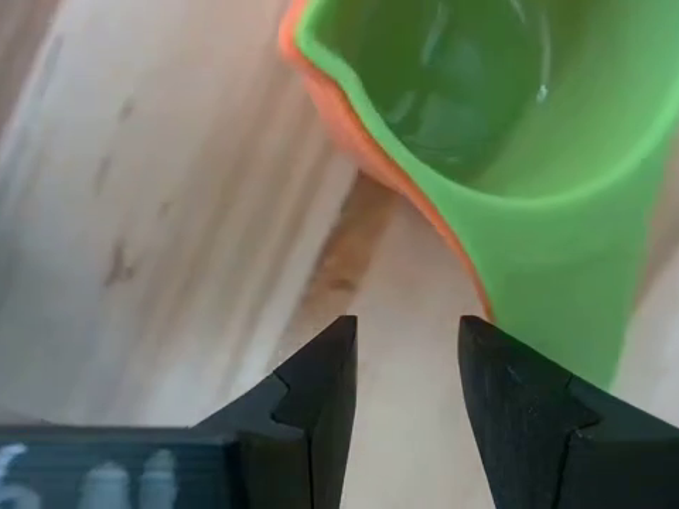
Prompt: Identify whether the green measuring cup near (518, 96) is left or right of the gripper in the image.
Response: right

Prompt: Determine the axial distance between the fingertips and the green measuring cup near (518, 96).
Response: 5.6 centimeters

